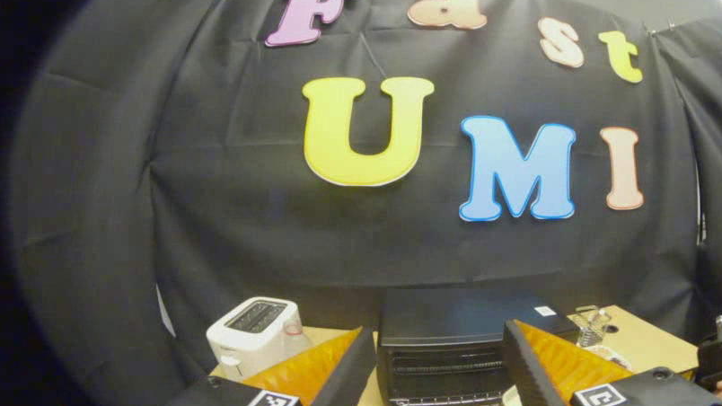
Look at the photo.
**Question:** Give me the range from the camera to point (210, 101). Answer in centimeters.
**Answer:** approx. 76.1cm

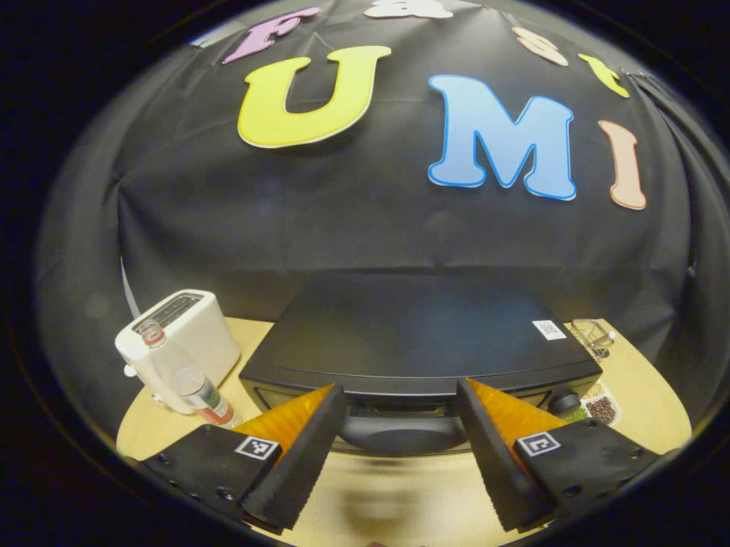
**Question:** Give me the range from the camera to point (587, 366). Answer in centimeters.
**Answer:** approx. 14.0cm

